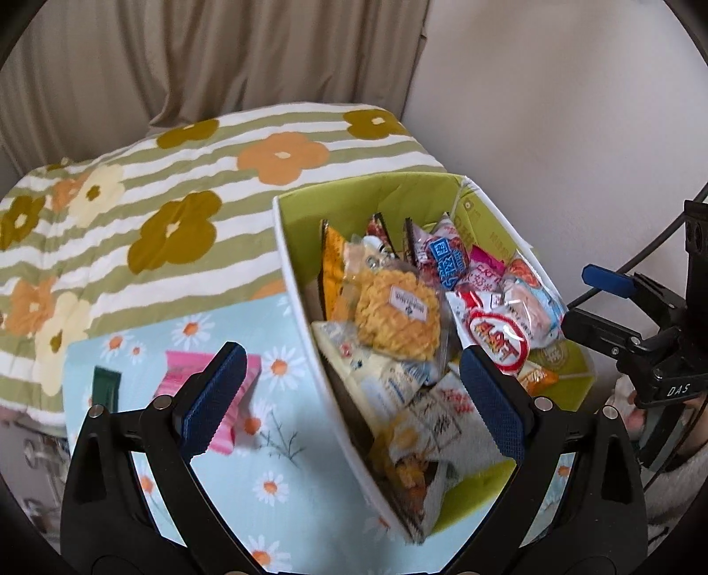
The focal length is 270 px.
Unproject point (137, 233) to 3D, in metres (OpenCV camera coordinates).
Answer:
(-0.597, -0.108, 0.568)

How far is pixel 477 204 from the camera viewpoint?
315 mm

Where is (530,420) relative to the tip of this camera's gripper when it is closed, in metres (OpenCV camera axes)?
(0.051, 0.008, -0.073)

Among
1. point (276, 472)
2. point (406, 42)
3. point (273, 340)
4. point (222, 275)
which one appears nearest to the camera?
point (276, 472)

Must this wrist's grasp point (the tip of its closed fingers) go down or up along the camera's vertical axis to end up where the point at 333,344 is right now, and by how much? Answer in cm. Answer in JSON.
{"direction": "down", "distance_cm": 2.3}

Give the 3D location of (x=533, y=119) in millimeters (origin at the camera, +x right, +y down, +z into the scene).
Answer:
(568, -487, 625)

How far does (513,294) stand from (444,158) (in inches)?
40.70

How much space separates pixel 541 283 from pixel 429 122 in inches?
44.28

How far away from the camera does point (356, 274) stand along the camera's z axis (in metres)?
0.244

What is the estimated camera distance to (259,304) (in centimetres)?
34.1

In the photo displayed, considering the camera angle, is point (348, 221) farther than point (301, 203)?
Yes

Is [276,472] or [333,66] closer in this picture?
[276,472]

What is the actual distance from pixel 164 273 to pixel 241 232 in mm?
216

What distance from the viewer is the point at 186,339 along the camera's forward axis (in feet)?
0.957

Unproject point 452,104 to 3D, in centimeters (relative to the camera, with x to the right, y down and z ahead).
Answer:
(40.8, -69.8, 92.2)

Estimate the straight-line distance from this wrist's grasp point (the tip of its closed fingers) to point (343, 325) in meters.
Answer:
0.098

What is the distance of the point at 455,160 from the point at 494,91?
0.359 m

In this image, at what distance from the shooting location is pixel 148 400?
0.233 meters

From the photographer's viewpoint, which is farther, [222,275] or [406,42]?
[406,42]

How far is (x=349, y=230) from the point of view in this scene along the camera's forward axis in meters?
0.316

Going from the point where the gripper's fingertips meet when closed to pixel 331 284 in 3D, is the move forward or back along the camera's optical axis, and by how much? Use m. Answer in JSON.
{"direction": "forward", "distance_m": 0.120}

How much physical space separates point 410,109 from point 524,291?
1.277m

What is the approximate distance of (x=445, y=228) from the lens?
30.4 cm

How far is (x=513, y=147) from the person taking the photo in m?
0.744

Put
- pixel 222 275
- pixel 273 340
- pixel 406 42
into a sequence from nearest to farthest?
pixel 273 340 → pixel 222 275 → pixel 406 42

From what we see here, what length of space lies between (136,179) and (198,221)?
1.318 ft

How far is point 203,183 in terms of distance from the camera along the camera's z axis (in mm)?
696
